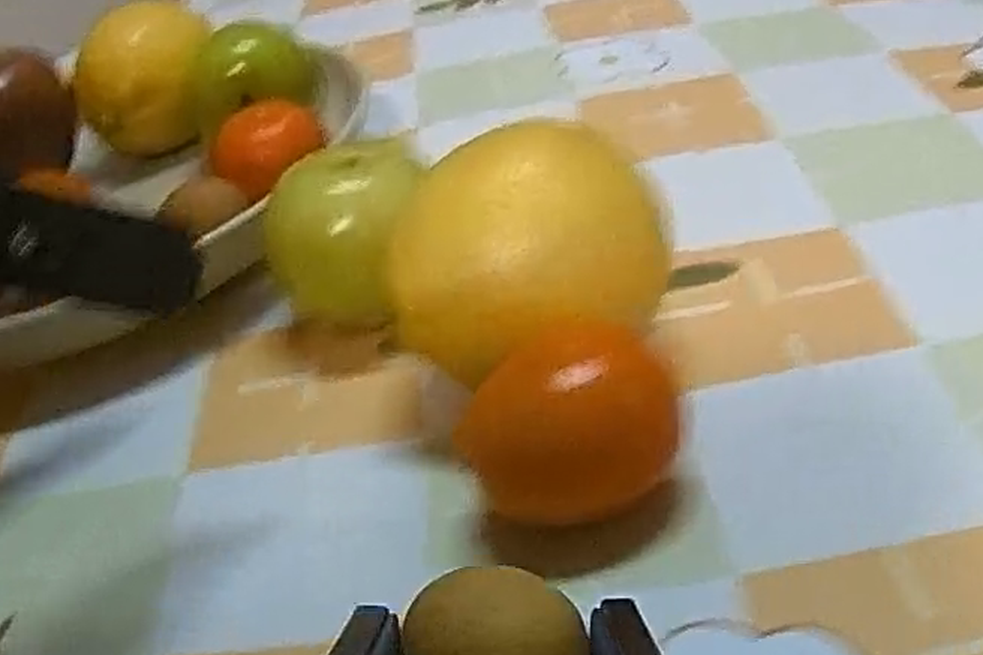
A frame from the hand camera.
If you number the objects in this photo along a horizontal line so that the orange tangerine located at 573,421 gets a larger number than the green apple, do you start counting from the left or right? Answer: left
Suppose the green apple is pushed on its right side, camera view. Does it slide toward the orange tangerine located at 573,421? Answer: no
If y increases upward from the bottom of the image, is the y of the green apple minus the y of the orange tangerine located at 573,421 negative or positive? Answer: positive
